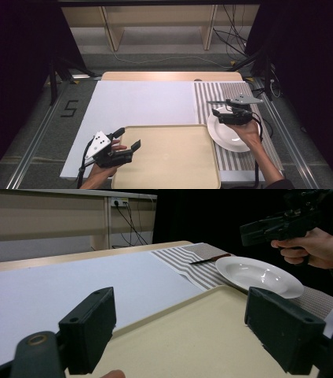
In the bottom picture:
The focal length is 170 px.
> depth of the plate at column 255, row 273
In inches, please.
19.3
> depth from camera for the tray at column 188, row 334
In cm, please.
28.2
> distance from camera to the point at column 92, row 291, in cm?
35.1
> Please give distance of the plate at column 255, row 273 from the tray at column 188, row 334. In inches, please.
12.8
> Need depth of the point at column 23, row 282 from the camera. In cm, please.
34.5
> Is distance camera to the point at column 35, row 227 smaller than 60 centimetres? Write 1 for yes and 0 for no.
0
